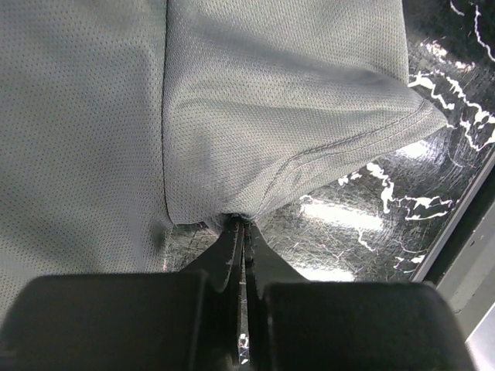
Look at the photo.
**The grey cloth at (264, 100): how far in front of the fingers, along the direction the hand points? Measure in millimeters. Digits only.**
24

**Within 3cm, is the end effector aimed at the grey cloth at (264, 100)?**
no

